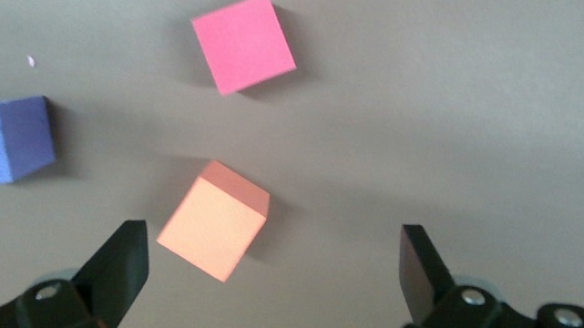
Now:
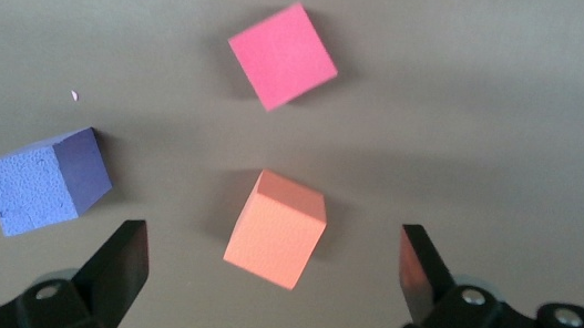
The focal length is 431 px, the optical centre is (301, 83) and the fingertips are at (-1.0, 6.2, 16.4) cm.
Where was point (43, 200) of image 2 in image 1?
out of view
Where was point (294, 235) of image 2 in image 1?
[233, 228]
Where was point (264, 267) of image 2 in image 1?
[197, 256]
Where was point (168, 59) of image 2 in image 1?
[132, 36]
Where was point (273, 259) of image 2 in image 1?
[208, 249]
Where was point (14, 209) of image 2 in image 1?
out of view
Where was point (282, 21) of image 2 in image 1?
[247, 9]
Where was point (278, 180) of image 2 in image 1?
[225, 171]
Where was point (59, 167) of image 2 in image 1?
[1, 128]
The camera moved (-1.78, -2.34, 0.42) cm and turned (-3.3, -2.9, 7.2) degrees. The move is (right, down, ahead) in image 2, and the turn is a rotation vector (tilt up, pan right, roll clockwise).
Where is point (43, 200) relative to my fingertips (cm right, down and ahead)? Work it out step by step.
Match in image 1: out of view, so can't triangulate
Depth by eye: about 32.3 cm
Right of the camera: about -19.6 cm
Down from the camera: about 8.8 cm
From the fingertips = (right, down, depth) - fingertips = (-19.6, 8.8, 32.3) - (-1.0, 6.2, 16.4) = (-18.6, 2.6, 15.9) cm
Between the fingers? no
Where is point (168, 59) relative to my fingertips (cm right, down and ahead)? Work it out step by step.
Match in image 1: (132, 36)
Lens distortion: small
Corrected for the turn = (132, 36) rotated by (3.3, 2.9, -7.2) degrees = (150, 32)
Parallax in y = 32 - 59 = -27 px
Pixels from centre = 32 - 83 = -51 px
Depth = (focal length * move down - pixels from centre * move ahead) / parallax = (431 * (-2.34) - (-51) * 0.42) / (-27) = (-1008.54 - (-21.42)) / (-27) = -987.12 / (-27) = 36.6 cm
Right of the camera = (x - centre x) * depth / focal length = (168 - 301) * 36.6 / 431 = -11.3 cm
Down from the camera = (y - centre y) * depth / focal length = (59 - 83) * 36.6 / 431 = -2.0 cm
From the fingertips = (right, down, depth) - fingertips = (-11.3, -2.0, 36.6) - (-1.0, 6.2, 16.4) = (-10.3, -8.2, 20.2) cm
Between the fingers? no
